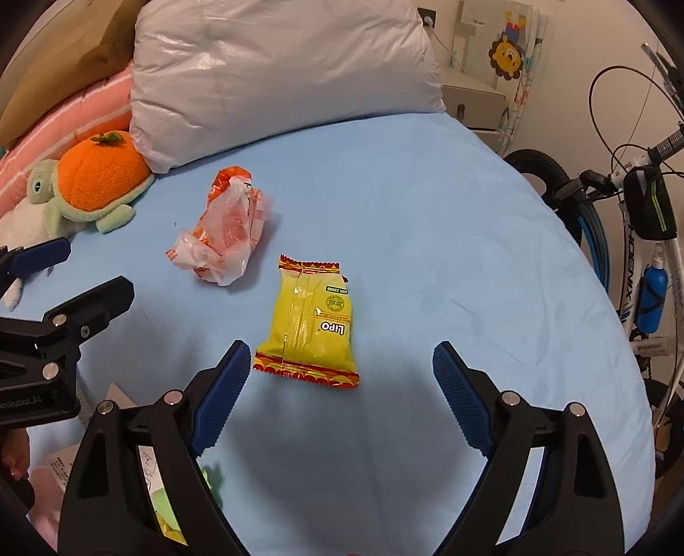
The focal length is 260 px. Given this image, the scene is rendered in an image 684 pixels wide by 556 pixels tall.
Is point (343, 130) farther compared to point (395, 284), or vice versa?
point (343, 130)

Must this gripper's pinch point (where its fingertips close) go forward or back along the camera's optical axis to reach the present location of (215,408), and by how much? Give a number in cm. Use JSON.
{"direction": "back", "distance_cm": 5.2}

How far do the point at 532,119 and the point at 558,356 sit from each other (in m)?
0.999

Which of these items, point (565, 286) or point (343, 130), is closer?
point (565, 286)

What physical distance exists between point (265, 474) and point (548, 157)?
79.1 cm

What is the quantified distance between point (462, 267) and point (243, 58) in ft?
1.071

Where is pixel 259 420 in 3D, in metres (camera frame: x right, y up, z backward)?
(-0.052, -0.091, -0.143)

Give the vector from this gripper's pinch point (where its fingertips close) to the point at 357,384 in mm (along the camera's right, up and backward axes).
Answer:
(9, -30, -22)

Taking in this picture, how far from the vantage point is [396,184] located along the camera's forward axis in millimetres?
264

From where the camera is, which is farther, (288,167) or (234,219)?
(288,167)

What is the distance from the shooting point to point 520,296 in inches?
7.54

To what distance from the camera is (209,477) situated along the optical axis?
0.386ft

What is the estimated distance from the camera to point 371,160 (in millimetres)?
286

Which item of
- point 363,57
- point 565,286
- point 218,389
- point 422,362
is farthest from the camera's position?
point 363,57

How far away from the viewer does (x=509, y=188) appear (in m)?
0.273

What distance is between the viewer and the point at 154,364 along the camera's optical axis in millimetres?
157

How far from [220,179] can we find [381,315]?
159 mm

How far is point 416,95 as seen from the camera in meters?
0.341

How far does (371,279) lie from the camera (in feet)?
0.658

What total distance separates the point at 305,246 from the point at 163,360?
0.149 meters

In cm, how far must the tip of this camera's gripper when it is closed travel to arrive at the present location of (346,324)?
3.3

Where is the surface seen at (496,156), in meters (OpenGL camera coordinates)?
(0.235, 0.180, -0.319)

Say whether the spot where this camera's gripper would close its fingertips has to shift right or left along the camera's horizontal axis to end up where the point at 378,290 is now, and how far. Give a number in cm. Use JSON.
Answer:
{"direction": "right", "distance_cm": 2.6}

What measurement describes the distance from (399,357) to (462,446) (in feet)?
0.255

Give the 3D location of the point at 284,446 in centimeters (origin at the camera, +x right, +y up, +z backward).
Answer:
(-3.5, -10.4, -13.5)

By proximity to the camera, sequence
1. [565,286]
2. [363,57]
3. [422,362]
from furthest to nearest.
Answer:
1. [363,57]
2. [565,286]
3. [422,362]

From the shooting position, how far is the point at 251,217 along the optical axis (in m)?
0.182
